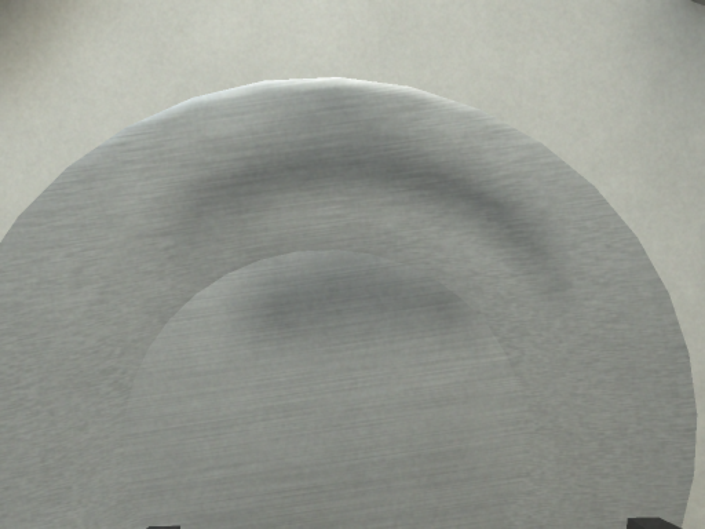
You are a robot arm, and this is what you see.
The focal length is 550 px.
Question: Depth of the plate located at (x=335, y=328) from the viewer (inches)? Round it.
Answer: 7 in.

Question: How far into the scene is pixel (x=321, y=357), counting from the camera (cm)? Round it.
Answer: 17 cm.

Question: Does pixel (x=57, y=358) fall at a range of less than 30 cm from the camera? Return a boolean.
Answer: True

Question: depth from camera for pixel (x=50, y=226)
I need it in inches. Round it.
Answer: 6 in.

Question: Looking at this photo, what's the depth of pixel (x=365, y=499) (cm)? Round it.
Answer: 18 cm.

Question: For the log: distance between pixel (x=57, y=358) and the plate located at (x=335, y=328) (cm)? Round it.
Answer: 8 cm.

